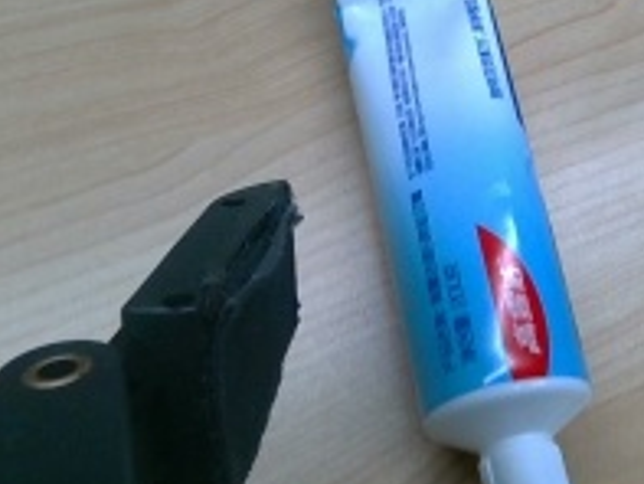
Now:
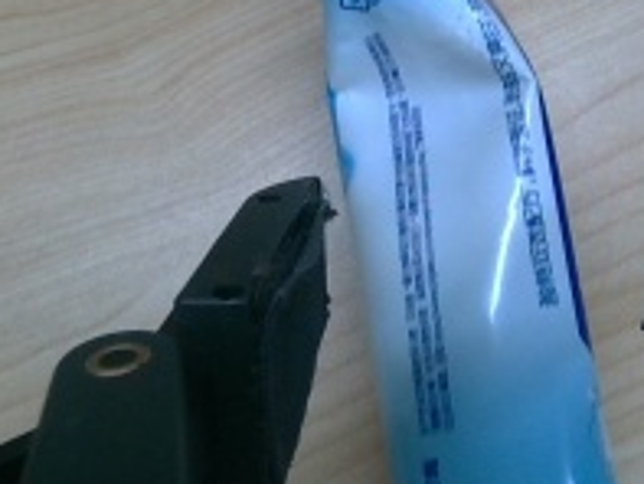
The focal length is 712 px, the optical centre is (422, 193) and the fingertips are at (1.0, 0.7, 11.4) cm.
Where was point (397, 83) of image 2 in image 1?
out of view
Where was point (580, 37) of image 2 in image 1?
[513, 3]
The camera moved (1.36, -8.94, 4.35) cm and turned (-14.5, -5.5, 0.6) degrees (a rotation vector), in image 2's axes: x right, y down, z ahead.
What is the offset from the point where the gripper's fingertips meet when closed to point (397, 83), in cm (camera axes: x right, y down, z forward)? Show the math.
Same point in image 1: out of view, so can't triangulate
Estimated depth ≈ 14.9 cm
Right of the camera = (x - centre x) · depth / focal length = (397 - 422) · 14.9 / 712 = -0.5 cm
Down from the camera = (y - centre y) · depth / focal length = (83 - 193) · 14.9 / 712 = -2.3 cm
From the fingertips = (right, down, depth) - fingertips = (-0.5, -2.3, 14.9) - (1.0, 0.7, 11.4) = (-1.5, -3.0, 3.5) cm
Would the fingertips close on that exact spot? no
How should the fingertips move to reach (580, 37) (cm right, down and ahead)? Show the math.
Same point in image 1: (513, 3)
Lens distortion: small
With the camera's turn undone = (513, 3) rotated by (14.5, 5.5, -0.6) degrees = (595, -216)
Parallax in y = -216 - 37 = -253 px
Pixels from centre = -216 - 193 = -409 px
Depth = (focal length · move down - pixels from centre · move ahead) / parallax = (712 · (-8.94) - (-409) · 4.35) / (-253) = (-6365.28 - (-1779.15)) / (-253) = -4586.13 / (-253) = 18.1 cm
Right of the camera = (x - centre x) · depth / focal length = (580 - 422) · 18.1 / 712 = 4.0 cm
Down from the camera = (y - centre y) · depth / focal length = (37 - 193) · 18.1 / 712 = -4.0 cm
From the fingertips = (right, down, depth) - fingertips = (4.0, -4.0, 18.1) - (1.0, 0.7, 11.4) = (3.0, -4.7, 6.7) cm
Would the fingertips close on that exact spot? no
